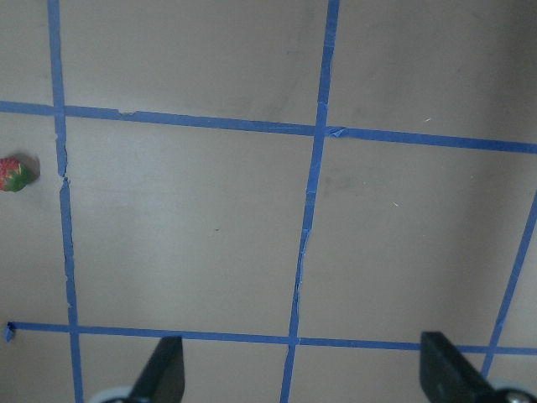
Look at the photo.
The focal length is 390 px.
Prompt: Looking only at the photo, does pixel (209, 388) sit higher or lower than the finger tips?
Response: lower

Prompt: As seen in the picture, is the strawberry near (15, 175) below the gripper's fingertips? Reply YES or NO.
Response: NO

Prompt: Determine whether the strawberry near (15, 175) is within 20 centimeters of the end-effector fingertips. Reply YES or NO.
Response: NO

